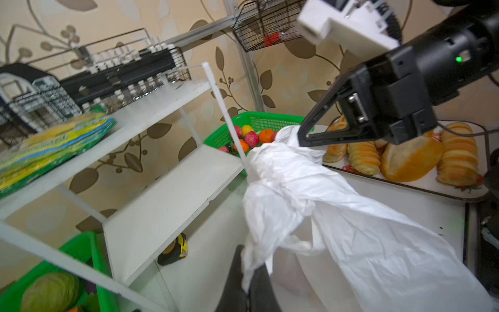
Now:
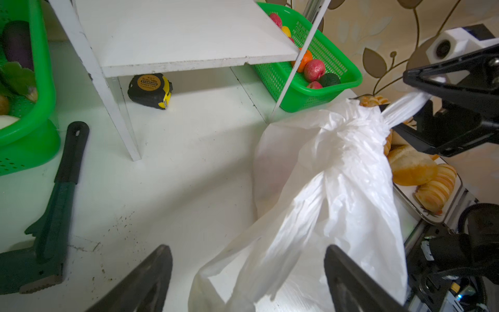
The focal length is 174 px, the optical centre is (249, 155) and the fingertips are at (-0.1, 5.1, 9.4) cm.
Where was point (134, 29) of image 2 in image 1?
[139, 235]
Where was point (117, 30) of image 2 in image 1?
[130, 244]
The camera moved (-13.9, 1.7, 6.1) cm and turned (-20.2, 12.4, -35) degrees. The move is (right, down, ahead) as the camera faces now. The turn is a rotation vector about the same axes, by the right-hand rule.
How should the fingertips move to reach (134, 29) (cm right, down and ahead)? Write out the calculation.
In image 1: (139, 235)
Lens distortion: small
With the camera's turn undone = (139, 235) rotated by (20.2, -12.4, 35) degrees = (70, 80)
Shift in x = 70 - 134 = -64 px
Pixels from centre = 70 - 249 = -179 px
Depth = (focal length * move right - pixels from centre * move ahead) / shift = (174 * (-13.9) - (-179) * 6.1) / (-64) = (-2418.6 - (-1091.9)) / (-64) = -1326.7 / (-64) = 20.7 cm
Right of the camera: about -13.6 cm
Down from the camera: about -14.0 cm
Offset = (right, down, depth) - fingertips = (-13.6, -14.0, 20.7) - (-0.1, 5.1, 9.4) = (-13.5, -19.1, 11.3) cm
Between the fingers? no
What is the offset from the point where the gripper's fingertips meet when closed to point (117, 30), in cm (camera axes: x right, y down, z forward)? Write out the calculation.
In image 1: (130, 244)
Lens distortion: small
With the camera's turn undone = (130, 244) rotated by (20.2, -12.4, 35) degrees = (54, 83)
Shift in x = 54 - 117 = -63 px
Pixels from centre = 54 - 249 = -195 px
Depth = (focal length * move right - pixels from centre * move ahead) / shift = (174 * (-13.9) - (-195) * 6.1) / (-63) = (-2418.6 - (-1189.5)) / (-63) = -1229.1 / (-63) = 19.5 cm
Right of the camera: about -14.8 cm
Down from the camera: about -13.1 cm
Offset = (right, down, depth) - fingertips = (-14.8, -13.1, 19.5) - (-0.1, 5.1, 9.4) = (-14.7, -18.2, 10.1) cm
Between the fingers? no
